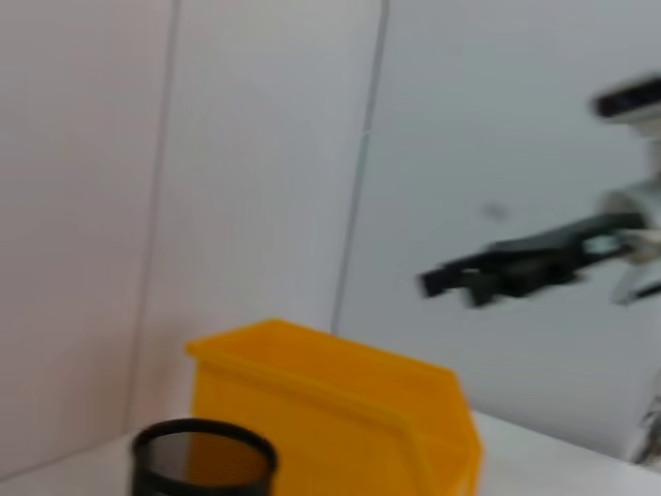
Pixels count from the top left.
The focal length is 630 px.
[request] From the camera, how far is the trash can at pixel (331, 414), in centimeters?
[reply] Roughly 44.0 cm from the viewpoint.
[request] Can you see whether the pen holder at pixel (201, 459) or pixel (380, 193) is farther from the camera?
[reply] It would be pixel (380, 193).
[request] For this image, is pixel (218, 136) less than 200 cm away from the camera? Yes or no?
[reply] Yes
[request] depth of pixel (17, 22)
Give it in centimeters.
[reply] I'd estimate 41.5 cm.
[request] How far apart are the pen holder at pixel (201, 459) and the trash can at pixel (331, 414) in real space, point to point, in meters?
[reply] Close to 0.099 m.
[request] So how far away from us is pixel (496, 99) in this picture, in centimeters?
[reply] The camera is 82.2 cm from pixel (496, 99).
